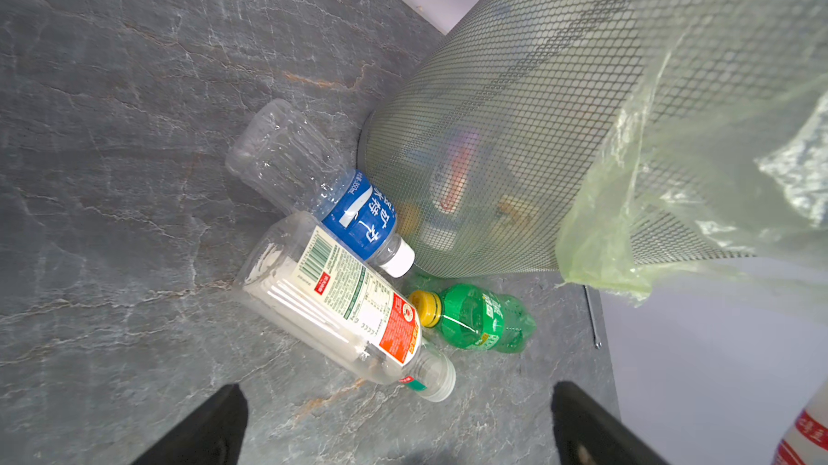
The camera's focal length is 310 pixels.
If you flipped this picture across its vertical axis, on which side of the green bottle near x=480, y=317 would the barcode bottle near x=346, y=309 be: left or right? Return JSON. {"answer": "right"}
If the green bottle near x=480, y=317 were slid straight toward the barcode bottle near x=346, y=309, would it move right or left across the image? Return JSON. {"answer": "left"}
With equal real widths, which would appear wider in the image: the green bottle near x=480, y=317 or the barcode bottle near x=346, y=309? Return JSON. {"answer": "the barcode bottle"}
